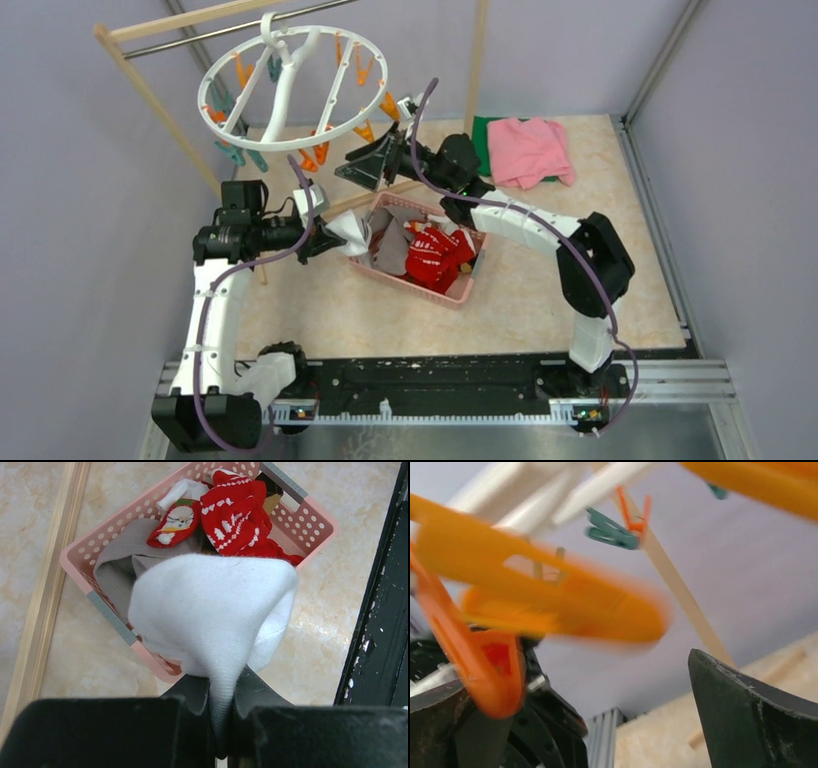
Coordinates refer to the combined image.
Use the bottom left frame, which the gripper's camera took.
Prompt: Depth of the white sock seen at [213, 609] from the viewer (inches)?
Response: approx. 3.4 in

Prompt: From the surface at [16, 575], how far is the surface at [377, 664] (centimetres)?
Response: approx. 54.1 cm

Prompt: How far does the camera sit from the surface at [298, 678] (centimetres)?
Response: approx. 37.5 cm

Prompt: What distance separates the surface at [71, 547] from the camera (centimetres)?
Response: approx. 33.9 cm

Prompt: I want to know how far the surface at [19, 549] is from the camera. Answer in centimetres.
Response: approx. 43.1 cm

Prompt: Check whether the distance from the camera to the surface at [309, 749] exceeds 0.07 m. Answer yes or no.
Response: no

